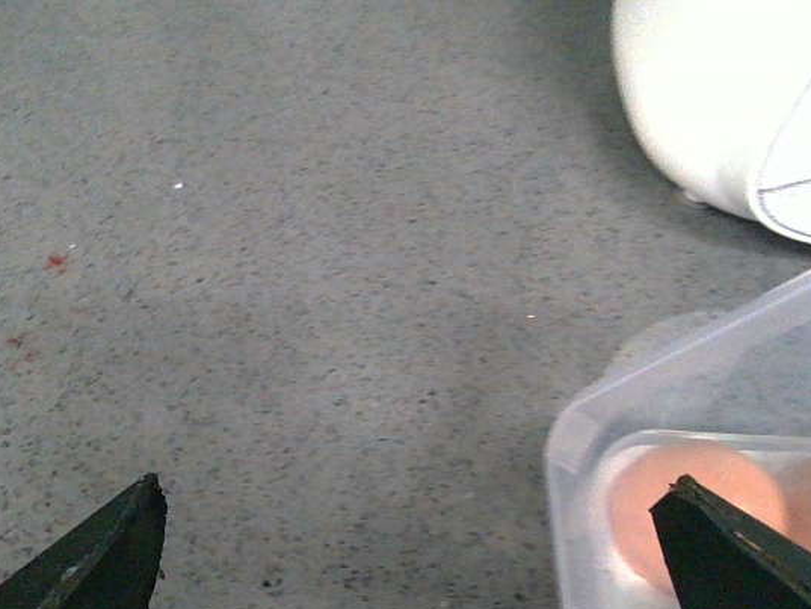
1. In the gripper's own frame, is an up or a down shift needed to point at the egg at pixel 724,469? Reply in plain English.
You'd move down.
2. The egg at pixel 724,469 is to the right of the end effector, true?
Yes
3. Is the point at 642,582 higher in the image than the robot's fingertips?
No.
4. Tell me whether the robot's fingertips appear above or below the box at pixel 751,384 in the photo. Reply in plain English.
In the photo, the robot's fingertips are below the box at pixel 751,384.
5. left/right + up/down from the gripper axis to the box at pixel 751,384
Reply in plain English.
You'd move 15.1cm to the right and 5.5cm down.
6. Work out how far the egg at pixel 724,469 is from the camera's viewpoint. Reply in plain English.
15.1cm or so.
